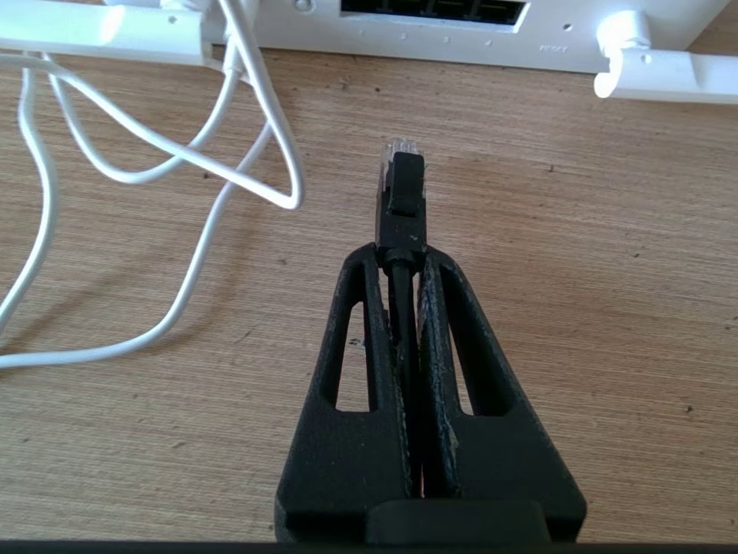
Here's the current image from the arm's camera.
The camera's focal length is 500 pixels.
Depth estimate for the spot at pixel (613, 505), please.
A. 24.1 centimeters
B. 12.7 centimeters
B
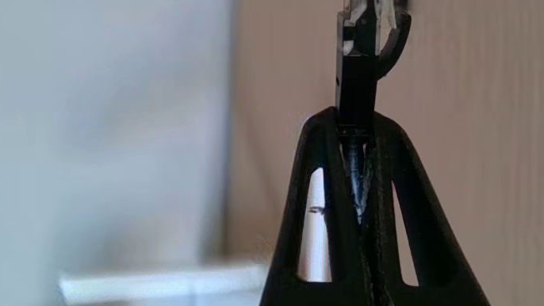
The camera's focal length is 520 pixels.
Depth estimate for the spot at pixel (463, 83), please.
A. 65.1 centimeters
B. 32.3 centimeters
B
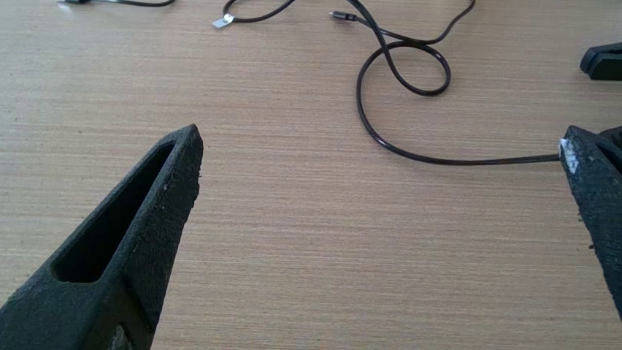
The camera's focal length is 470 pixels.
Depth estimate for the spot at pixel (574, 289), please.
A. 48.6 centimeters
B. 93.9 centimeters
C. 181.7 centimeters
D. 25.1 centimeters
D
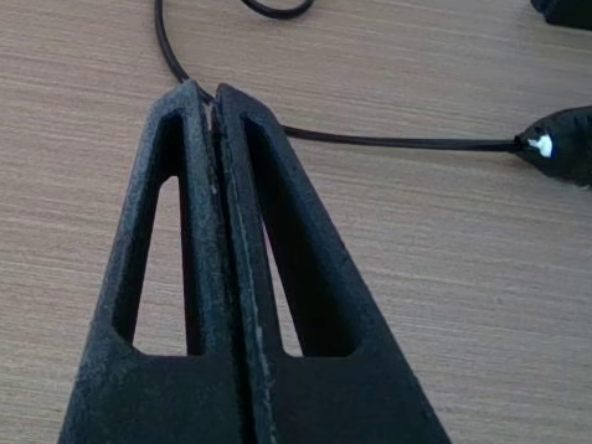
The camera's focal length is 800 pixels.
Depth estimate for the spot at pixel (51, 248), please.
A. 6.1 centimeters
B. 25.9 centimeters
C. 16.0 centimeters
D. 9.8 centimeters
B
